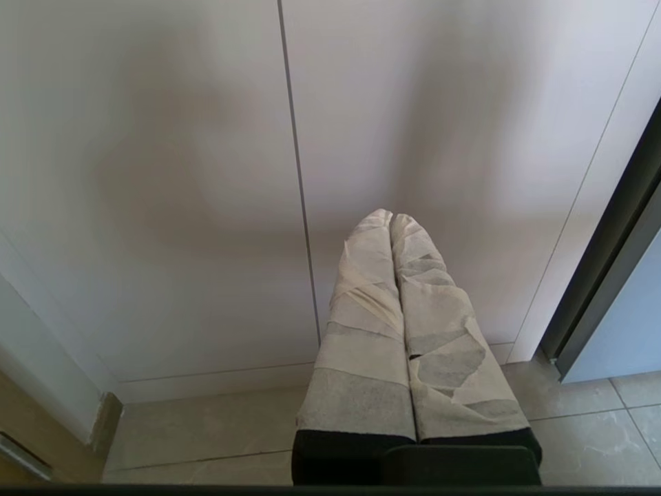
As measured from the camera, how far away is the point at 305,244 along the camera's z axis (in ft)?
2.510

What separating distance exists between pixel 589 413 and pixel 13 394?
1148mm

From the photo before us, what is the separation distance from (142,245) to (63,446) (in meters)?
0.432

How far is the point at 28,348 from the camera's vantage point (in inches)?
30.35

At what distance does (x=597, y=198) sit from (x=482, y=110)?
0.995 feet

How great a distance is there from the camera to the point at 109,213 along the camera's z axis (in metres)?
0.675

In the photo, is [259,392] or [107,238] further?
[259,392]

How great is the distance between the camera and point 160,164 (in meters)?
0.627

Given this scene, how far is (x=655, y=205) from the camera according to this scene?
0.704 meters

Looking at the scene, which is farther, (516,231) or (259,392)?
(259,392)

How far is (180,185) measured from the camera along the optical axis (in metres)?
0.655

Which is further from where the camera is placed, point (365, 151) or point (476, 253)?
point (476, 253)

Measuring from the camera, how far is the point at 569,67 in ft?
1.915

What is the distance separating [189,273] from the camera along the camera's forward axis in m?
0.784

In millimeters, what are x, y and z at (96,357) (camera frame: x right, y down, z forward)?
(-467, 218, 913)

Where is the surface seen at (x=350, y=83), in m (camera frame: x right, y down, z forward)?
(0.025, -0.209, 0.574)

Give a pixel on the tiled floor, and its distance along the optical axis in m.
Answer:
[631, 427], 0.997 m

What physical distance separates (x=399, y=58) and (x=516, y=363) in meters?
0.863
